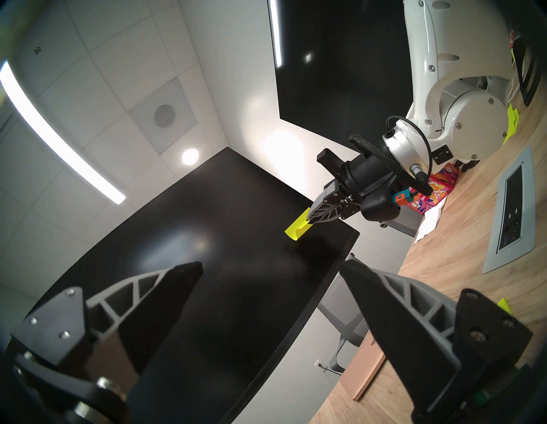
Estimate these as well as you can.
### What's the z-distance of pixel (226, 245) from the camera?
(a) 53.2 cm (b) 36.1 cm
(b)

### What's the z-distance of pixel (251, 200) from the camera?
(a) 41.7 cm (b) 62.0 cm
(a)

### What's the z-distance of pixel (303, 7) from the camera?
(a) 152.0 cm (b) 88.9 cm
(b)

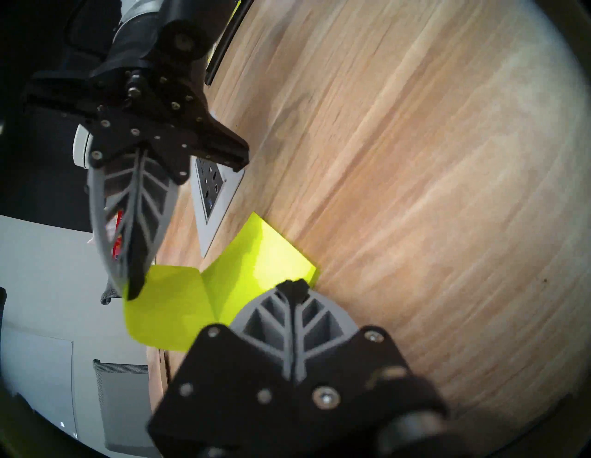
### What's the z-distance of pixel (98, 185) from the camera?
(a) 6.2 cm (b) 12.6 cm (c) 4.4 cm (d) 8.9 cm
(d)

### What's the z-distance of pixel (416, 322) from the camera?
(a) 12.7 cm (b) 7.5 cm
(b)

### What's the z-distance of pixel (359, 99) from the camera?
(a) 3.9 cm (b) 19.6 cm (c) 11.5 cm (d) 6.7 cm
(c)

